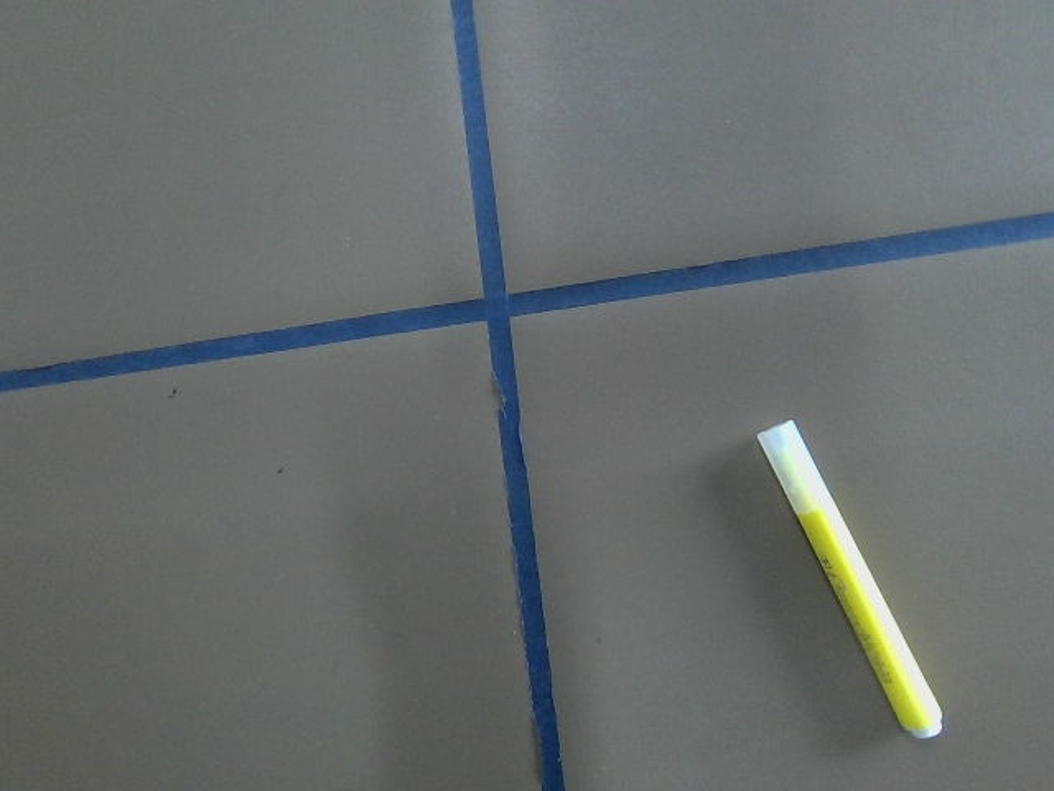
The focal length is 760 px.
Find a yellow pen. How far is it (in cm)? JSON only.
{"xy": [895, 666], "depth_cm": 29.7}
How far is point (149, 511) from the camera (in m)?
0.360
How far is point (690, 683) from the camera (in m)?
0.319
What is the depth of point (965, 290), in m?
0.307
